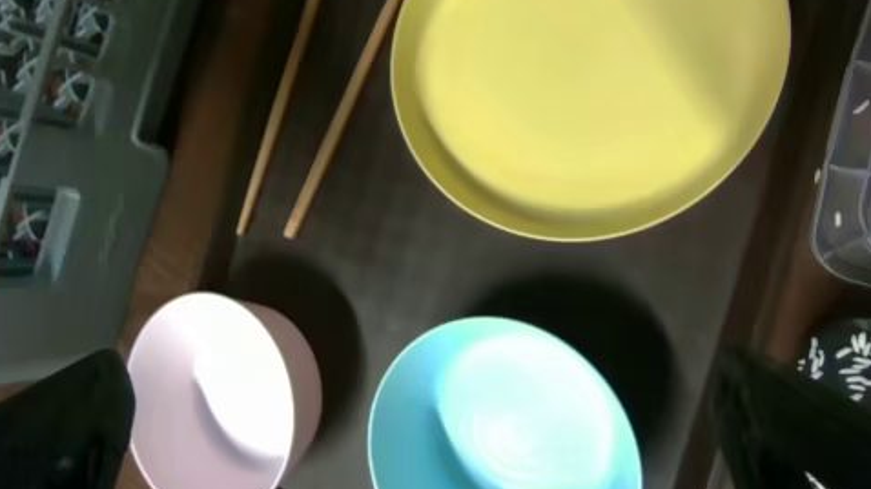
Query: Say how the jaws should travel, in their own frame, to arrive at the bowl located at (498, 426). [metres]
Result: 0.043 to the right, 0.162 down, 0.148 forward
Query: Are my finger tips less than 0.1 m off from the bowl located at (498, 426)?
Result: No.
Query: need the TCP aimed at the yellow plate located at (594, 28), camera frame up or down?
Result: up
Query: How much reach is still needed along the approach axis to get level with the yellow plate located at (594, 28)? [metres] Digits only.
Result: 0.231
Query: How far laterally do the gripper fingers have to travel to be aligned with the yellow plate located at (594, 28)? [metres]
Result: 0.091 to the right
